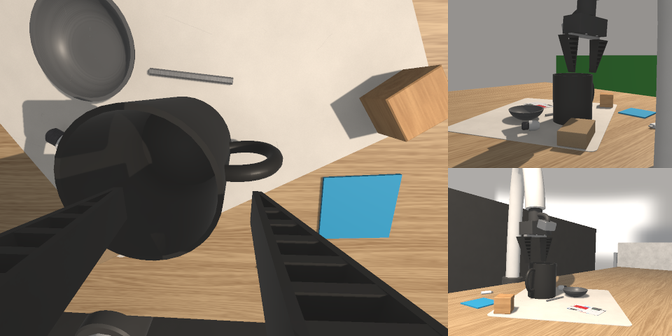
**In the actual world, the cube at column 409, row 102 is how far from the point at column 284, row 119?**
8.6 centimetres

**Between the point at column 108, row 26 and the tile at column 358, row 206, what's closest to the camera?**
The point at column 108, row 26

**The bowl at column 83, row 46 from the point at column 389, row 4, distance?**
24.2 centimetres

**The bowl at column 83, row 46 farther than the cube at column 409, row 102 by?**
3.2 centimetres

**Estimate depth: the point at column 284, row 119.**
19.4 centimetres

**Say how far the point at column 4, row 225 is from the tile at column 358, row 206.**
40.0 centimetres

